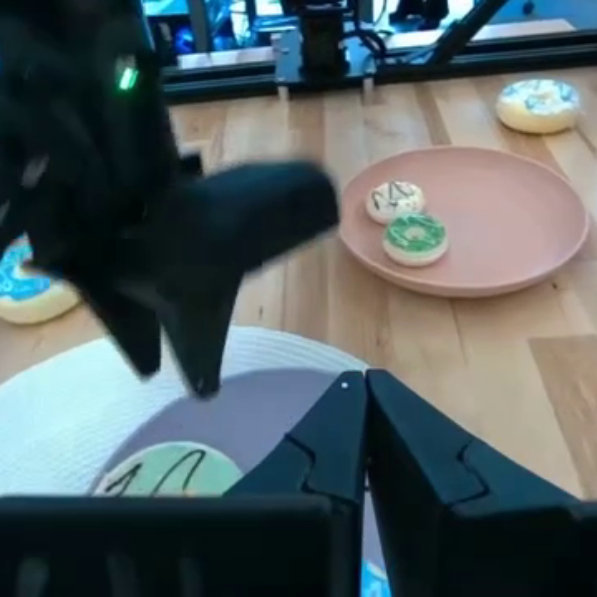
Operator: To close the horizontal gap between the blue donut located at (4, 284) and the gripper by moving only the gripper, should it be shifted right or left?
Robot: left
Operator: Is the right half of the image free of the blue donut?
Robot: yes
